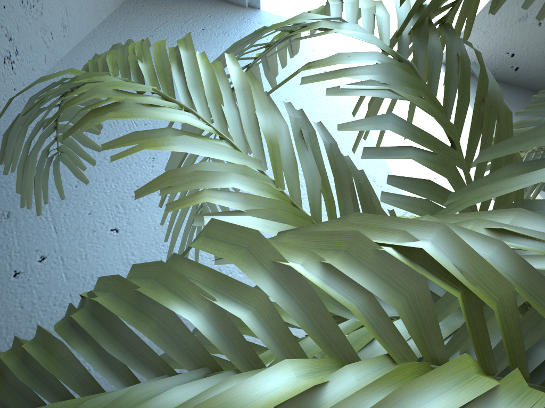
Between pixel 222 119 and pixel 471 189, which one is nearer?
pixel 471 189

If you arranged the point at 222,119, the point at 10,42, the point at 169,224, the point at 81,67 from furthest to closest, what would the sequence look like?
the point at 81,67, the point at 10,42, the point at 169,224, the point at 222,119

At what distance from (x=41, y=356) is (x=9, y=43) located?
3.65 ft

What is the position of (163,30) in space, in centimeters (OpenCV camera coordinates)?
(-35, -55, 150)

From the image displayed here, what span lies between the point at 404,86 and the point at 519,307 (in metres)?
0.16

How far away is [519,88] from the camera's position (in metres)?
1.69

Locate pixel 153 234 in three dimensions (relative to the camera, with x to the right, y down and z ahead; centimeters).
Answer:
(-24, 6, 97)

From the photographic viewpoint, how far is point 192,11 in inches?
63.5

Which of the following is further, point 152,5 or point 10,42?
point 152,5

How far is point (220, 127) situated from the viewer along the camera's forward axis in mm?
350

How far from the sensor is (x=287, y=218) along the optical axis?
0.33 m

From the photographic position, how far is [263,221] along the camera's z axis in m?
0.32

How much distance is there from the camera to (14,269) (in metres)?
0.86

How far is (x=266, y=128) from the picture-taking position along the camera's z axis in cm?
35

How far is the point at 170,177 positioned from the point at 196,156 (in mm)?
354

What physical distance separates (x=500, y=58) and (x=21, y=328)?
157 centimetres

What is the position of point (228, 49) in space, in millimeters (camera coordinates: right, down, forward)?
(-43, -152, 465)

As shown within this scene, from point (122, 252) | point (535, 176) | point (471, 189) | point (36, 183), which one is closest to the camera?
point (535, 176)

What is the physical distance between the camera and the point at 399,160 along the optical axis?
4.21 feet

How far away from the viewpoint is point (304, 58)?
5.08 feet

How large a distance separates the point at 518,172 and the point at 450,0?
5.92 ft

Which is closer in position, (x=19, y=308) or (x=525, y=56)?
(x=19, y=308)

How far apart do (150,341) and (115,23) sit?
3.52 feet
